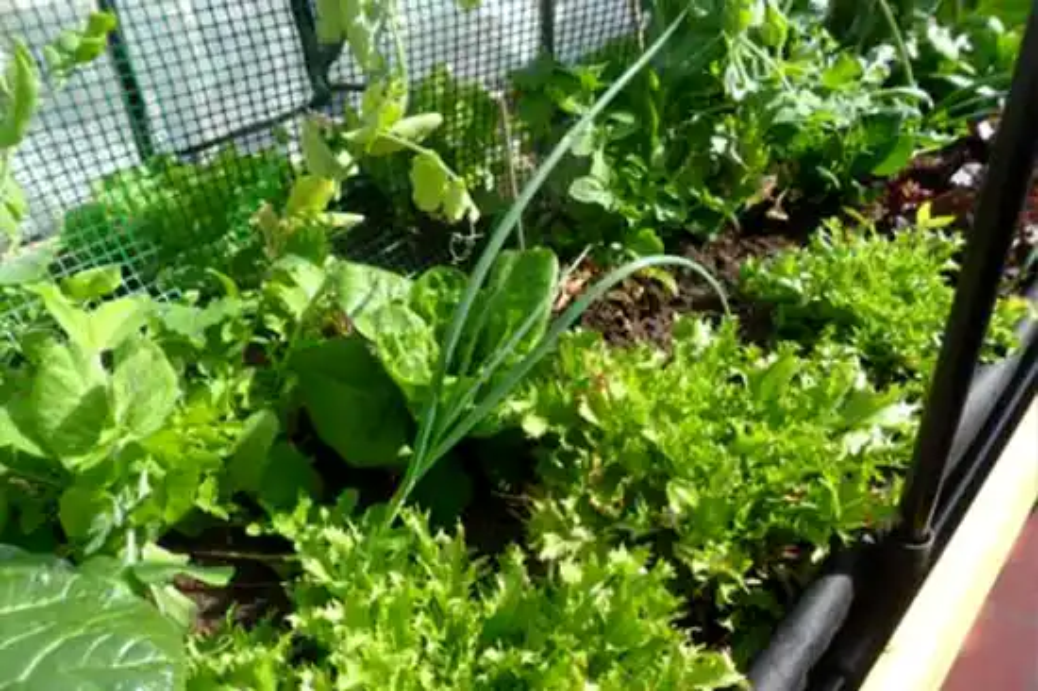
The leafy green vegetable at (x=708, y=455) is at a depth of 37.6 inches.
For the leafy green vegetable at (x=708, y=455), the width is 8.7 inches.
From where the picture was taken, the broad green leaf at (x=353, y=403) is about 39.0 inches away.
